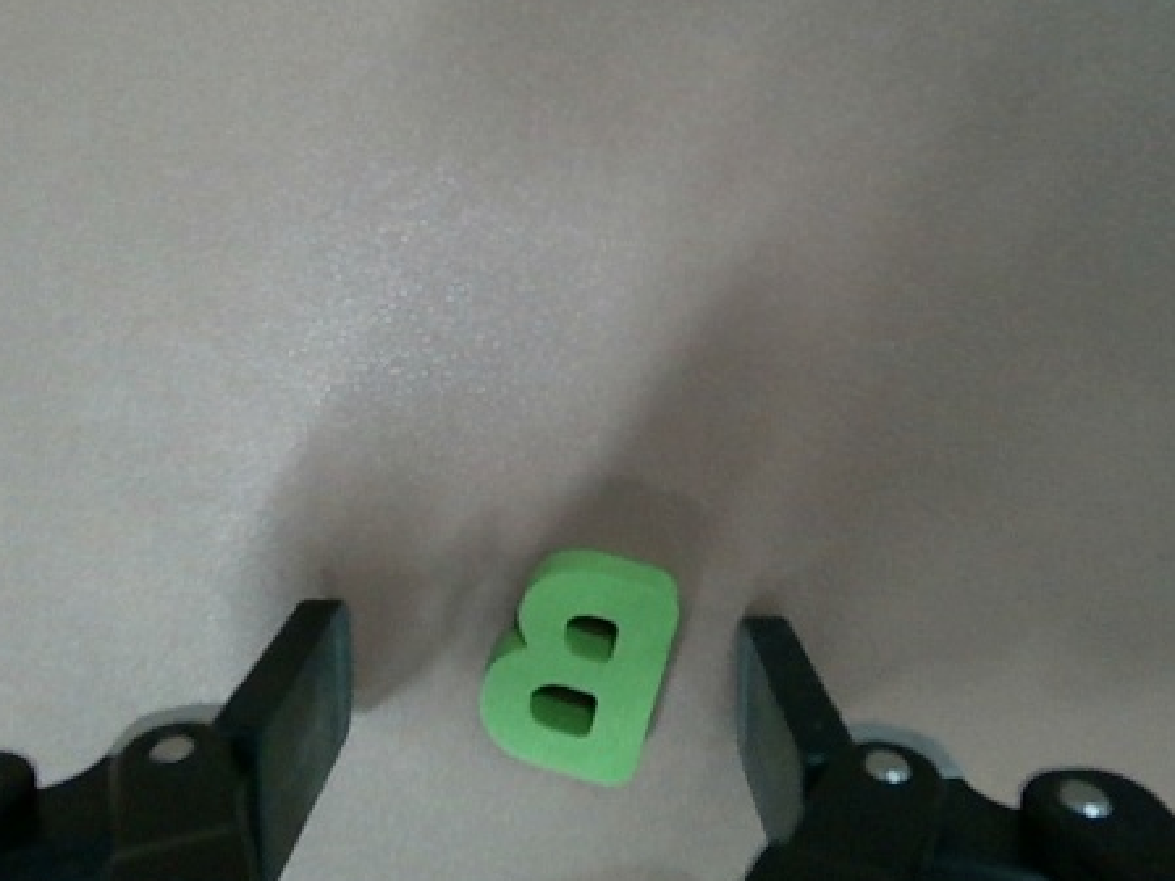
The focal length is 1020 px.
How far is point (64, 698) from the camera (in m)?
0.16
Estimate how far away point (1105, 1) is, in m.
0.14
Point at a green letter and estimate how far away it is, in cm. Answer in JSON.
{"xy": [573, 685], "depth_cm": 14.5}
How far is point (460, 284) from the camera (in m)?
0.15
